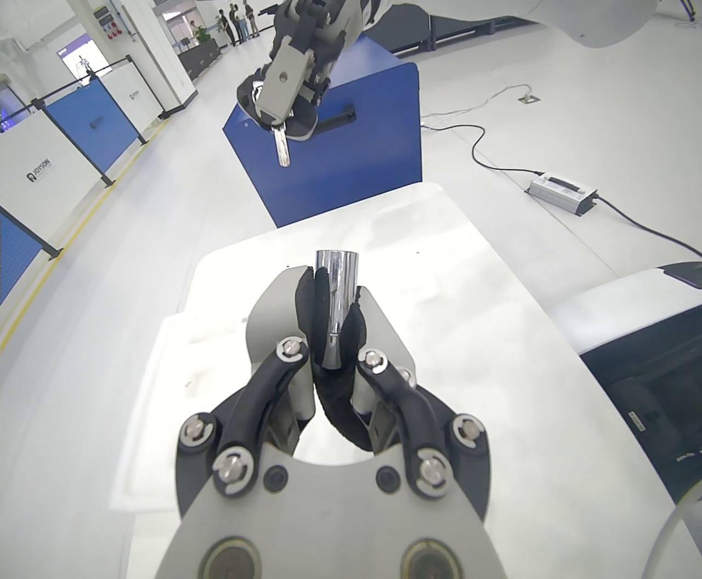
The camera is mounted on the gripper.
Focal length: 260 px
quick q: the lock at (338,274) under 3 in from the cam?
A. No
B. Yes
A
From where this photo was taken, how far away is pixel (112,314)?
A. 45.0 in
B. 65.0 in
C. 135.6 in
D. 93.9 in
B
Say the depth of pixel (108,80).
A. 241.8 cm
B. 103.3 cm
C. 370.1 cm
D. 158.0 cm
C
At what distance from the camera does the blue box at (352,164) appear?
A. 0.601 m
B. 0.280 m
A
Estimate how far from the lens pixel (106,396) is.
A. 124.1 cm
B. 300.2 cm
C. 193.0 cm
A
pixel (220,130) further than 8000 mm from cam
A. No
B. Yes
A
